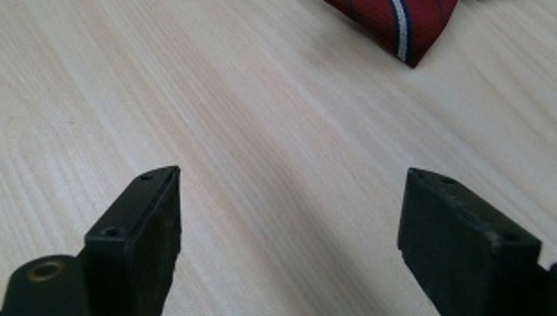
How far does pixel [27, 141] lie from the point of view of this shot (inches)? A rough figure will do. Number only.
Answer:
7
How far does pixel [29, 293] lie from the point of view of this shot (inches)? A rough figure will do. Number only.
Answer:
2
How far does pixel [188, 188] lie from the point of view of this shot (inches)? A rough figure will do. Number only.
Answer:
7
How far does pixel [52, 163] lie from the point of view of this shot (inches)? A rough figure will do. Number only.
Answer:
7
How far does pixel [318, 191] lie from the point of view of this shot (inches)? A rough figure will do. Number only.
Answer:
6
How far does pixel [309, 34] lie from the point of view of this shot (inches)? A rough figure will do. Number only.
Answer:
7
